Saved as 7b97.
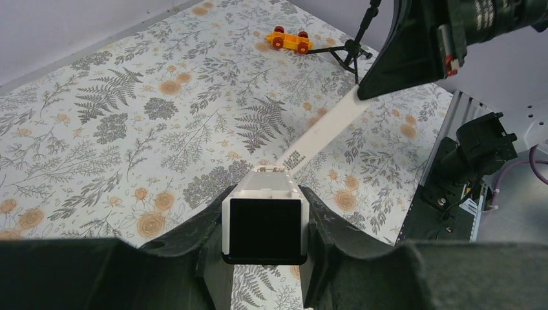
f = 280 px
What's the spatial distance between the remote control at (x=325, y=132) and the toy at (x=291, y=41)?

~483 mm

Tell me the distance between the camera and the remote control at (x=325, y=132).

~317 mm

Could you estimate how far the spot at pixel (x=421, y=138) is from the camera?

~631 mm

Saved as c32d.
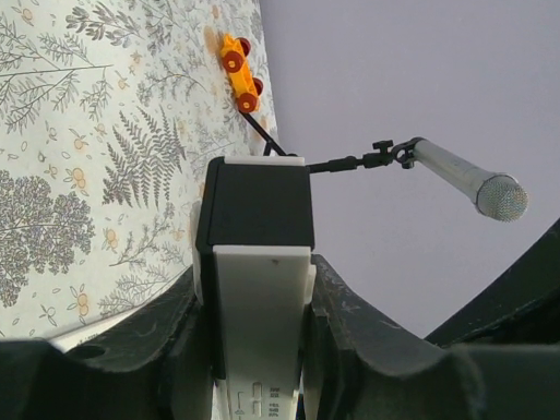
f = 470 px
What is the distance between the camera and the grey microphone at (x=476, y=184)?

~498 mm

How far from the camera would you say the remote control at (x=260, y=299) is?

~101 mm

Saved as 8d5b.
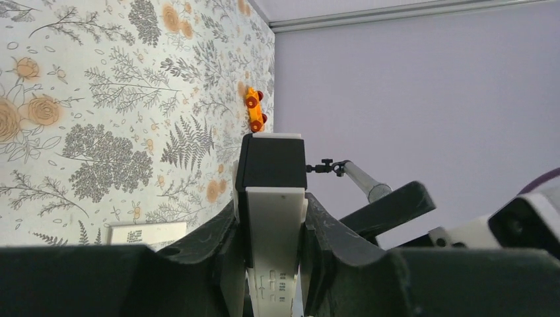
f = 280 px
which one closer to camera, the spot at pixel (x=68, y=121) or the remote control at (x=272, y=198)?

The remote control at (x=272, y=198)

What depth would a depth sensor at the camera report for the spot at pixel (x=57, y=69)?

~284 mm

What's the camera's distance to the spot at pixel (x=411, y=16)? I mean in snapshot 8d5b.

~818 mm

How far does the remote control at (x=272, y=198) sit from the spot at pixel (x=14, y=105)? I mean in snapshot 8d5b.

~287 mm

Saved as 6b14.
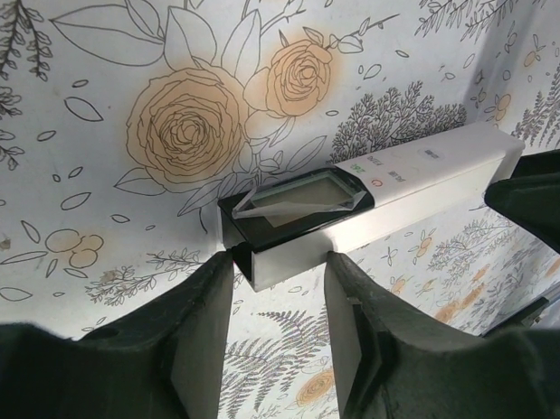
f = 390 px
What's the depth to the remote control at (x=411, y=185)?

~155 mm

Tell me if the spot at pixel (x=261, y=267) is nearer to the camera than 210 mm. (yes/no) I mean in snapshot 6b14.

Yes

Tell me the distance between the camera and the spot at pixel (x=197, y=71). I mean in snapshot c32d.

~574 mm

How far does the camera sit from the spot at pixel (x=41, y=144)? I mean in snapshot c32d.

~327 mm

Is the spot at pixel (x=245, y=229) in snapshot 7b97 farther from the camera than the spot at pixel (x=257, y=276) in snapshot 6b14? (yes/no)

No

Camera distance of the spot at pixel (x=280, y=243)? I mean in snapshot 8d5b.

~115 mm

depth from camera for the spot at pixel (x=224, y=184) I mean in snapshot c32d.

~103 mm

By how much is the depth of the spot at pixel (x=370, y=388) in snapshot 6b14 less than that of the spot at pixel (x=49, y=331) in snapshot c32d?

245 mm

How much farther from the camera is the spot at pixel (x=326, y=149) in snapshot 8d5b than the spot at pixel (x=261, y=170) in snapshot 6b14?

757 mm

